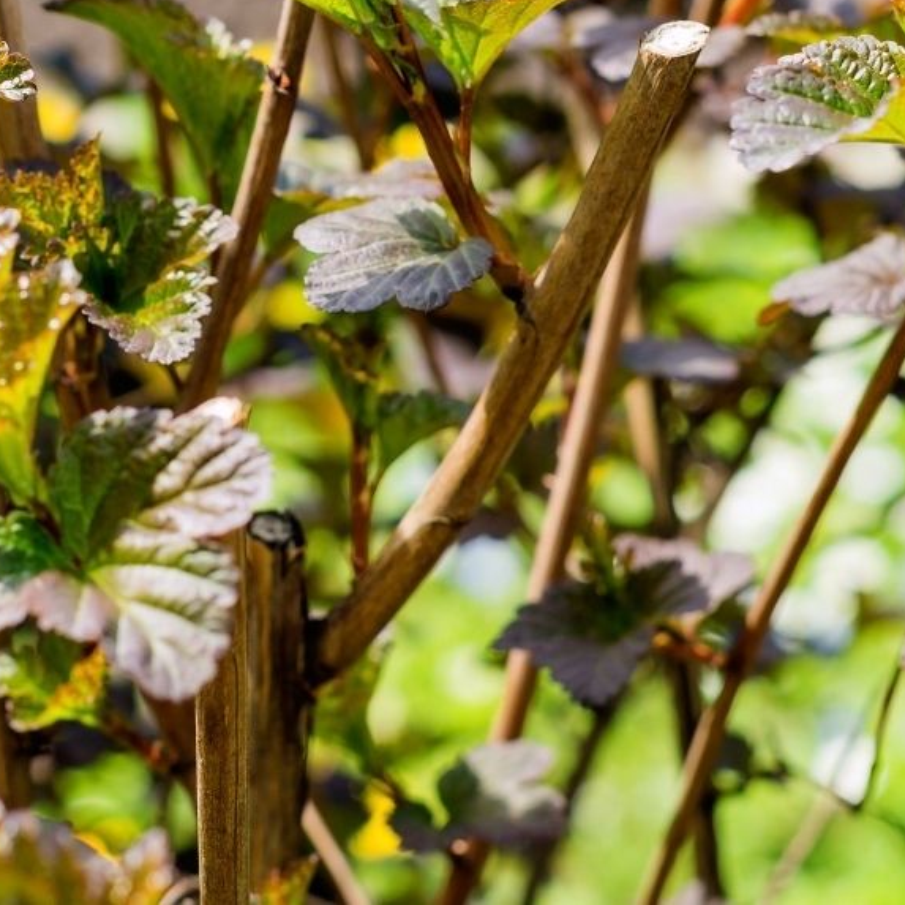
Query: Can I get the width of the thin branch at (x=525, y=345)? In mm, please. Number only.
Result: 8
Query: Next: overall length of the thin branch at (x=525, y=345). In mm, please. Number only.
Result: 116
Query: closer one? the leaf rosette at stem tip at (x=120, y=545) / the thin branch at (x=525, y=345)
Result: leaf rosette at stem tip
